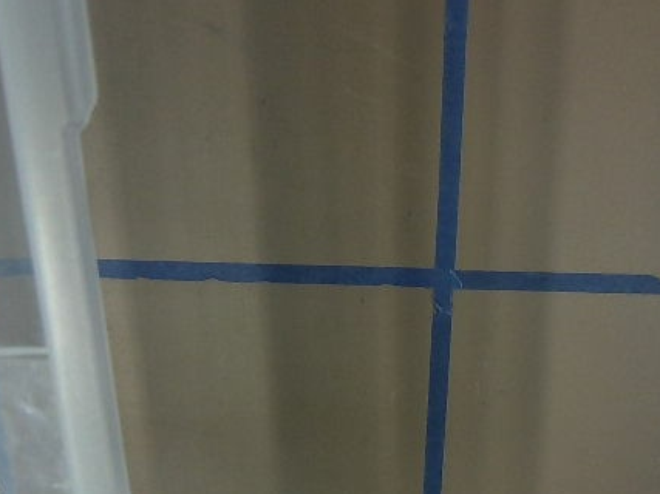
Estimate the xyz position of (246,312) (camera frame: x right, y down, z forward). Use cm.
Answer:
(-4.2, 3.4, 36.6)

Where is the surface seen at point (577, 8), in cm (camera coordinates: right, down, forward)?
(10.9, -10.6, 31.4)

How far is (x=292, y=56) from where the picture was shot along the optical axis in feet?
1.089

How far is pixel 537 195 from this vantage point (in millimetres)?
337

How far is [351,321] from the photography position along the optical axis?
1.189ft

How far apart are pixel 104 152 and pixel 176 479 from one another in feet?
0.591

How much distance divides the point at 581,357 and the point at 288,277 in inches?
6.12

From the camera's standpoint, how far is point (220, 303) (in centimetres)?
36.6

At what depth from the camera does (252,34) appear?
331 mm

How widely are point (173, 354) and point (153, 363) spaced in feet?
0.040

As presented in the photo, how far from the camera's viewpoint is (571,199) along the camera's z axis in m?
0.336

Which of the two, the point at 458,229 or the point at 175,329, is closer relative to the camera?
the point at 458,229

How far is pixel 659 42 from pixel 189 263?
0.799 feet

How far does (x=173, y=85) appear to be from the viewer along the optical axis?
34.0cm

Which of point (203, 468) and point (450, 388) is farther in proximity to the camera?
point (203, 468)

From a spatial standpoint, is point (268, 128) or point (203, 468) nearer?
point (268, 128)

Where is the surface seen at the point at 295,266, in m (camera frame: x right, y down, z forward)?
(-0.017, 0.010, 0.357)

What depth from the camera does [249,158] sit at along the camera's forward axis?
0.346 m

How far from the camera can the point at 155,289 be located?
0.367m

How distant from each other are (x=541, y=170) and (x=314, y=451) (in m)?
0.190

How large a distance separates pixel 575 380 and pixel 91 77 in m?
0.279

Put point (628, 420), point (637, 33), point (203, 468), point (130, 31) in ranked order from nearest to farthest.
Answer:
point (637, 33), point (130, 31), point (628, 420), point (203, 468)

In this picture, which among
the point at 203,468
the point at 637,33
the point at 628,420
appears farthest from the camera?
the point at 203,468
